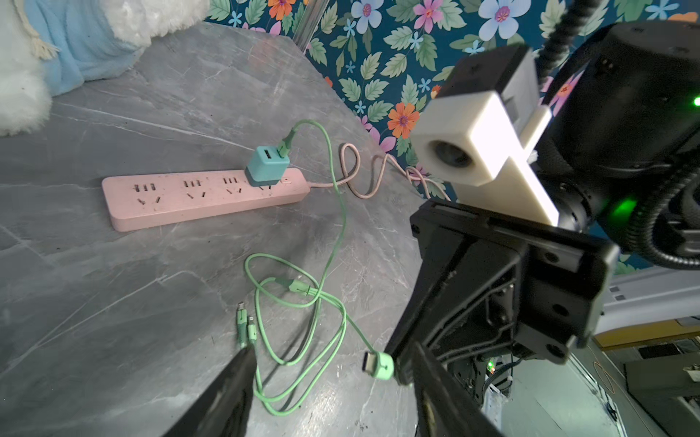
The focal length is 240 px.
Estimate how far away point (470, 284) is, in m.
0.123
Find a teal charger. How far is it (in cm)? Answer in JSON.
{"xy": [267, 168], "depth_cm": 29.3}
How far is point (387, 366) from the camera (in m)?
0.117
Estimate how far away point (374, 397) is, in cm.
29.6
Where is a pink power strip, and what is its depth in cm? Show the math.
Pixel: (203, 196)
Opposite edges: (205, 171), (208, 217)
Size in pixels = sqrt((208 - 205)^2 + (217 - 171)^2) = 46 px
Physical size: about 5.0 cm
Distance = focal length * physical size / size in pixels = 240 * 5.0 / 46 = 26.1 cm
